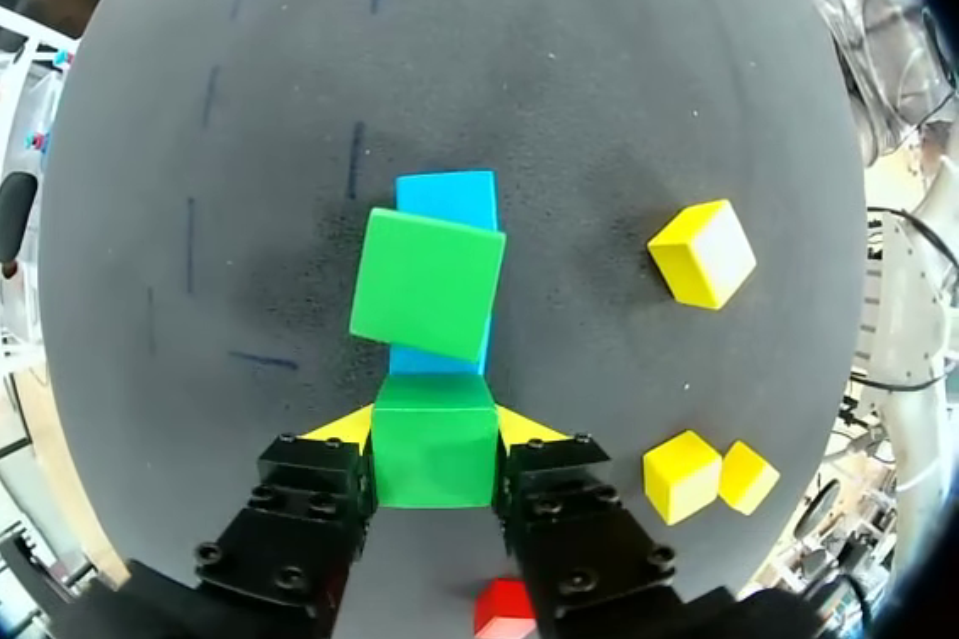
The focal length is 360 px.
Operator: Printed on a clear overhead transparency and flipped over, which side of the yellow cube at (x=705, y=258) would the green cube at (x=429, y=273) show up on, right or left?
Robot: Right
Operator: Does nudging the green cube at (x=429, y=273) on its right side, as the camera sees it, move it farther or closer, relative to the yellow cube at (x=705, y=258)?
Robot: Farther
